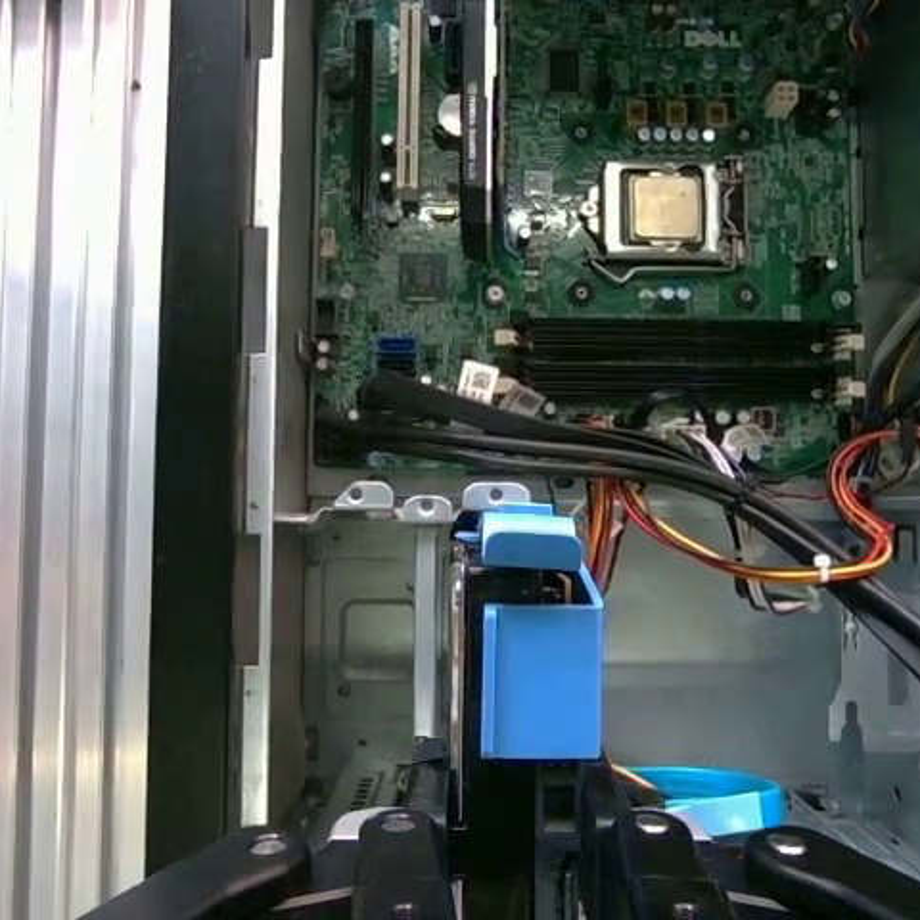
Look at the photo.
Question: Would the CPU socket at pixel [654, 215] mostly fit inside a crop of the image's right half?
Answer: yes

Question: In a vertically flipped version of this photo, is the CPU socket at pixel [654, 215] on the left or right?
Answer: right

